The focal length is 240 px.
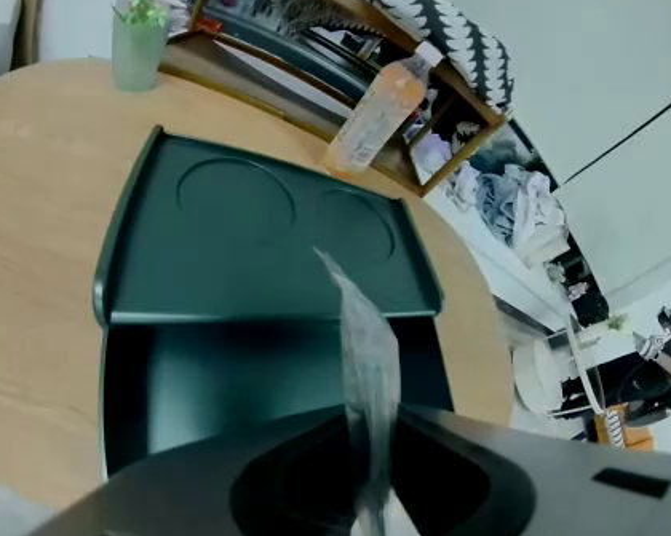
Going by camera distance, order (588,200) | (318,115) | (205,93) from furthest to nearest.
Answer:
1. (588,200)
2. (318,115)
3. (205,93)

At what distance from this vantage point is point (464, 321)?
1.177 ft

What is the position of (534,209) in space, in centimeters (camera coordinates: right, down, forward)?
(88.2, -28.6, 86.1)

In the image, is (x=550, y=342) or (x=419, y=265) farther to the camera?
(x=550, y=342)

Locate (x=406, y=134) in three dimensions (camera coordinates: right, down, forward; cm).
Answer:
(25.4, -51.3, 83.5)

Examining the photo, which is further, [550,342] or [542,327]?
[542,327]

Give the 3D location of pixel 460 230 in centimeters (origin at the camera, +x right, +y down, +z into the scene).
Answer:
(54.0, -17.3, 95.9)

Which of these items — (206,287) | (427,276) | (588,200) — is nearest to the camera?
(206,287)

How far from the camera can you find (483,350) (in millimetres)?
350

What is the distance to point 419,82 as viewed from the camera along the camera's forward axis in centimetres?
25.2

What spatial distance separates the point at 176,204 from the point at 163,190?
0.015 metres

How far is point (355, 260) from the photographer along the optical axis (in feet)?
0.662

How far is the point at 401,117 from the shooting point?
29.1 cm

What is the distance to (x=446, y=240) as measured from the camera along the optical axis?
47.4 centimetres

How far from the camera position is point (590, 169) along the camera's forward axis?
752 mm

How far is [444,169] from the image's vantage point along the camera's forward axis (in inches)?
18.81

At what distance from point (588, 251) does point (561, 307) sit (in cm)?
51.3

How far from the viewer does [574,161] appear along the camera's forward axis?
755 mm

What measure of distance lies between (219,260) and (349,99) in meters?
0.683

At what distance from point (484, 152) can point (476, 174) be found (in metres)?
0.371

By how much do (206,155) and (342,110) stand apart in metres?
0.593

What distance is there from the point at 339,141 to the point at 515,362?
1.534m
